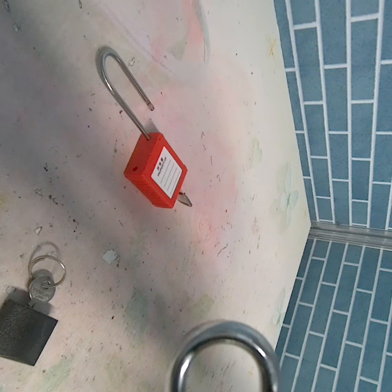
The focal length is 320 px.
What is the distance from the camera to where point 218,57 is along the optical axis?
365 mm

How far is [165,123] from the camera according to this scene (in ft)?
0.980

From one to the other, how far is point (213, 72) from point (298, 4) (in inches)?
9.06

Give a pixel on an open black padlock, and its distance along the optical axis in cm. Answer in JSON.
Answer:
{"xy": [21, 332], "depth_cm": 18.2}

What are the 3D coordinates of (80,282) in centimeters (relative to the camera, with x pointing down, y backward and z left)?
(5.9, -22.9, 8.2)

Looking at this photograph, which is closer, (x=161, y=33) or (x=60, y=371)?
(x=60, y=371)

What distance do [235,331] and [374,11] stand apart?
0.516 m

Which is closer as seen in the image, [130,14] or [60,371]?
[60,371]

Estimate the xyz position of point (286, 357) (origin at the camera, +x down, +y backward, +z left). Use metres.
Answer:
(0.354, -0.692, -0.211)

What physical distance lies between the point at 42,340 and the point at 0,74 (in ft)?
0.458

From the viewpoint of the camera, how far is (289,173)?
2.008 feet

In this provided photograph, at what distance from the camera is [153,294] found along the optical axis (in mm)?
297

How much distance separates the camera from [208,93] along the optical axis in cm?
35.4

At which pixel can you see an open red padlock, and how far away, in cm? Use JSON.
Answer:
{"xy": [158, 172], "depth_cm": 26.2}

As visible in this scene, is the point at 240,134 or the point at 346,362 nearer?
the point at 240,134

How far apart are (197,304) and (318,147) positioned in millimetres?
442

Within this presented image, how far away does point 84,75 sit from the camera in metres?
0.228

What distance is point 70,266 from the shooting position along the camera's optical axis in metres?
0.222

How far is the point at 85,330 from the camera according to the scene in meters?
0.233
